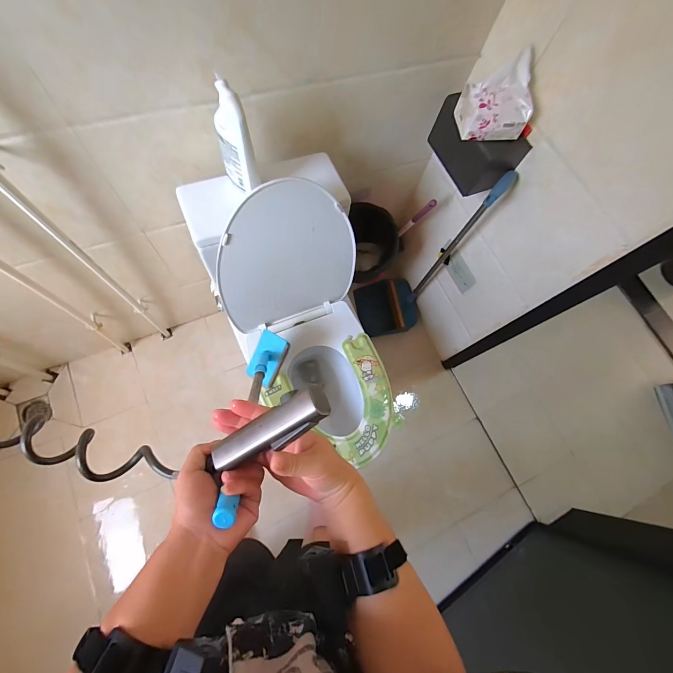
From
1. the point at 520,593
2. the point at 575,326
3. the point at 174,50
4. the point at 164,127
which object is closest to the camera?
the point at 174,50

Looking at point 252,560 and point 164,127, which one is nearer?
point 252,560

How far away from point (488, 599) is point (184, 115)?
1.605m

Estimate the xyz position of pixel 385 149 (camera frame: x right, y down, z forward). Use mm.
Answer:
(153, -584, 1014)

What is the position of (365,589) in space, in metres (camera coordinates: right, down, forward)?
(0.028, 0.243, 0.313)

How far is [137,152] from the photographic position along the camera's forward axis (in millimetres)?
621

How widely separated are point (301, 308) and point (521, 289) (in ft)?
2.122

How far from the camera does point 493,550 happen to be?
1.177 metres

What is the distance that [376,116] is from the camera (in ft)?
2.691

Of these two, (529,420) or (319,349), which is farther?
(529,420)

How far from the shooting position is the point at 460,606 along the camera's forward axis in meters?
1.090

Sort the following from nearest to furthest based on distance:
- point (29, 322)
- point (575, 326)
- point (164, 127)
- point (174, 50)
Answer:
point (174, 50)
point (164, 127)
point (29, 322)
point (575, 326)

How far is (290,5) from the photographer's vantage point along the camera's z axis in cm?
56.7

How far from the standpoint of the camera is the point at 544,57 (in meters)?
0.672

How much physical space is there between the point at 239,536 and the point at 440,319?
1.185 metres

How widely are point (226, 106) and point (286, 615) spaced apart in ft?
2.287

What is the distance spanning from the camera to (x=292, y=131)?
738 millimetres

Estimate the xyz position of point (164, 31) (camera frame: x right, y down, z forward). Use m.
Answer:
(-0.269, -0.476, 0.509)

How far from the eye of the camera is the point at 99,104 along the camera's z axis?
530 mm

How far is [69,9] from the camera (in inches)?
16.74

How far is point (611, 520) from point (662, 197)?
1.061 m

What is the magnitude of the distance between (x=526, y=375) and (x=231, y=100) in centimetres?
154.1

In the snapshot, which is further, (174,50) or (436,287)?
(436,287)
